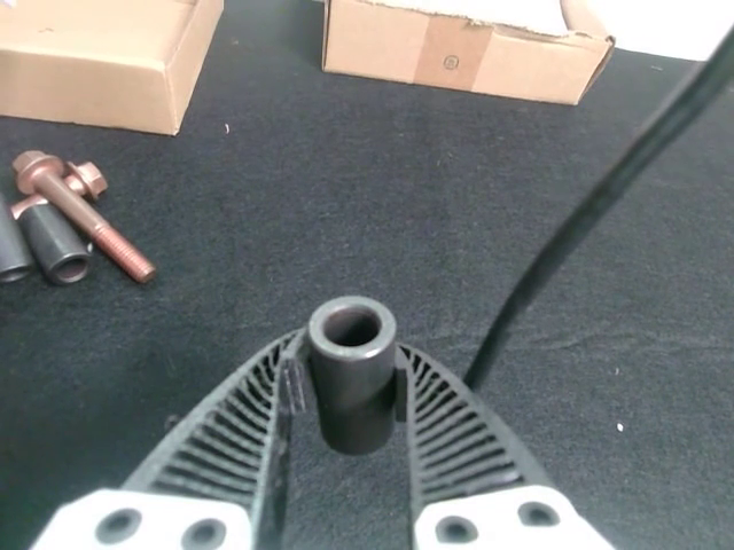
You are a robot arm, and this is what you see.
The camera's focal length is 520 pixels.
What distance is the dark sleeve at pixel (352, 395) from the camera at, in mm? 118
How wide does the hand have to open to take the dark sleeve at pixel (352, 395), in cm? 2.0
